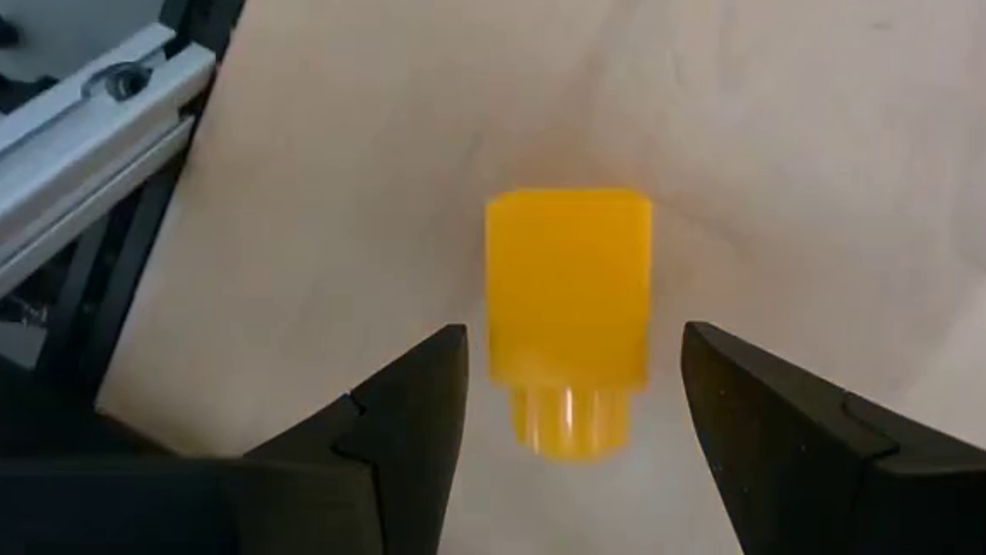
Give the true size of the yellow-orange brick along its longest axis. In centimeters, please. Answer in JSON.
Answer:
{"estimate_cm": 5.4}
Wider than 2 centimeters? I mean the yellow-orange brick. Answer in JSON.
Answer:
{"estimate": true}
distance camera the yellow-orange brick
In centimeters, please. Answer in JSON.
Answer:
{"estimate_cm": 10.4}
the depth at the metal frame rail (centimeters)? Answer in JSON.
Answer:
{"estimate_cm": 12.0}
